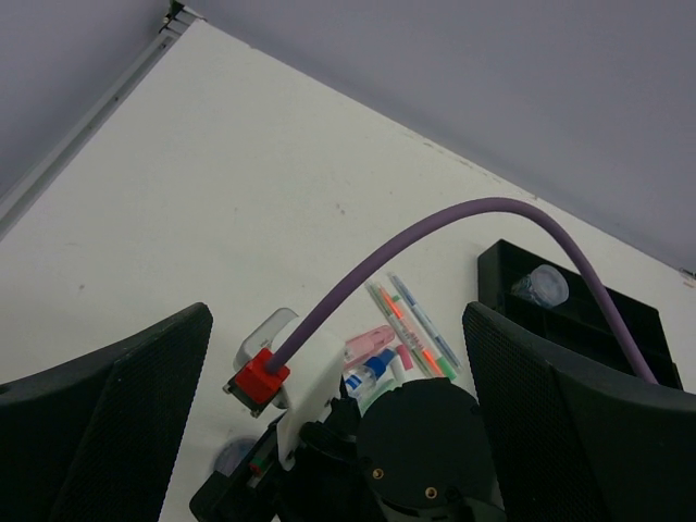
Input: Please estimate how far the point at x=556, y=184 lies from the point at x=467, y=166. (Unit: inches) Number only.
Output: 7.7
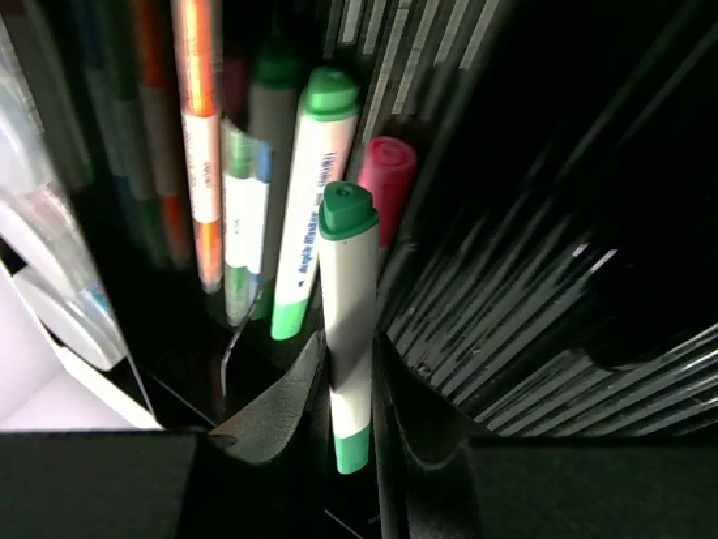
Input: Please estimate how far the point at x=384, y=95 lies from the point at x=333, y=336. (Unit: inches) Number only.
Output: 2.2
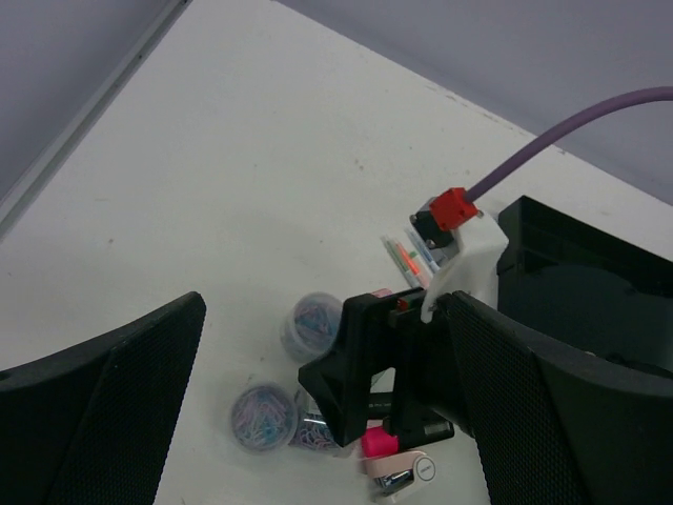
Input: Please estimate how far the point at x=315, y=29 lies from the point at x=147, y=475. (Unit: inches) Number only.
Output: 26.5
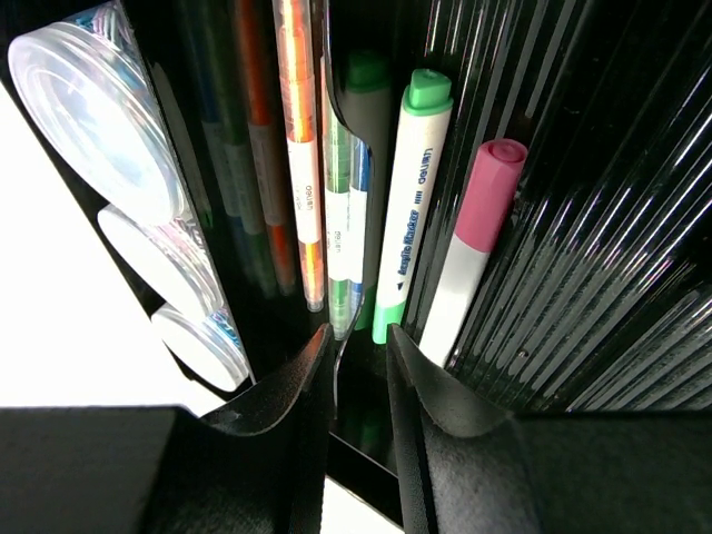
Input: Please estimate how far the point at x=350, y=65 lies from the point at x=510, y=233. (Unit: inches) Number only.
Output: 2.5
